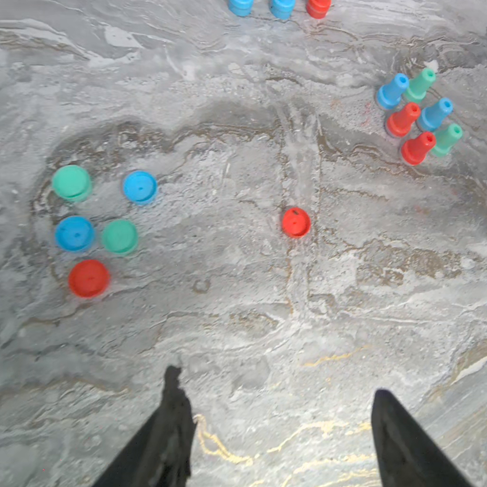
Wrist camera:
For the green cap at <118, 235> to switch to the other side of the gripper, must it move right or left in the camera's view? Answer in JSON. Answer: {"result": "right"}
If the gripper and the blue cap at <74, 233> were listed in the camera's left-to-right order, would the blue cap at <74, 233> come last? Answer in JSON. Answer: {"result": "no"}
